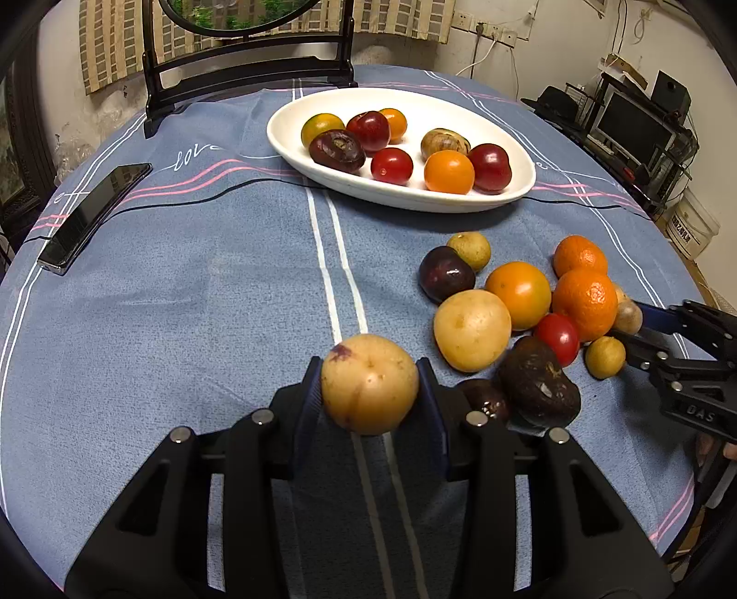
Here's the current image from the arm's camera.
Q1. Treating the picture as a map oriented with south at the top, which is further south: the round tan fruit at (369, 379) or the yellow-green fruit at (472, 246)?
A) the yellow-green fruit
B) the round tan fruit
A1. A

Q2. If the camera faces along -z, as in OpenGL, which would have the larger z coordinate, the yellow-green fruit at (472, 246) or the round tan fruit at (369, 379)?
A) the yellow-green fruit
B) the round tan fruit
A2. B

